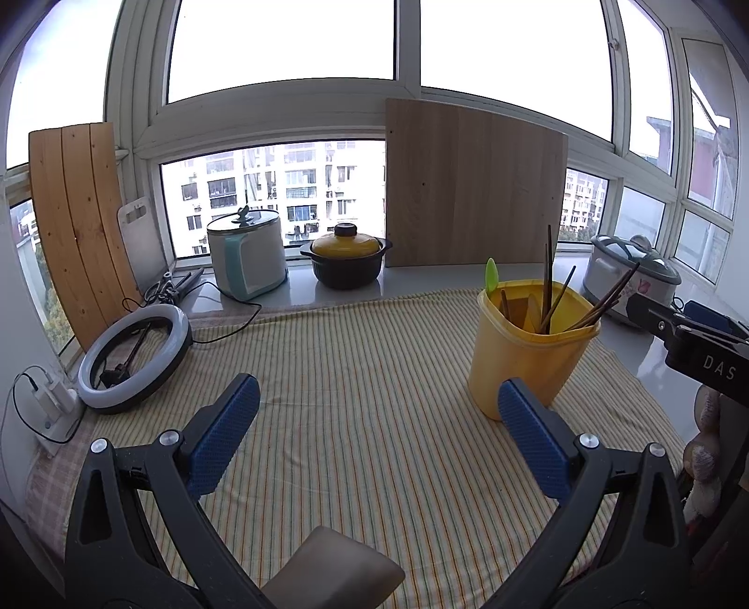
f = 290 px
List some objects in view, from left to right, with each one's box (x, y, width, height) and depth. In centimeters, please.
1. white cutting board: [117, 197, 49, 96], 51.0 cm
2. white rice cooker: [206, 206, 81, 95], 50.8 cm
3. black pot yellow lid: [311, 223, 70, 36], 58.0 cm
4. wooden plank panel: [386, 99, 181, 167], 65.1 cm
5. yellow plastic bucket: [468, 280, 132, 140], 26.5 cm
6. green plastic spoon: [485, 258, 14, 39], 30.7 cm

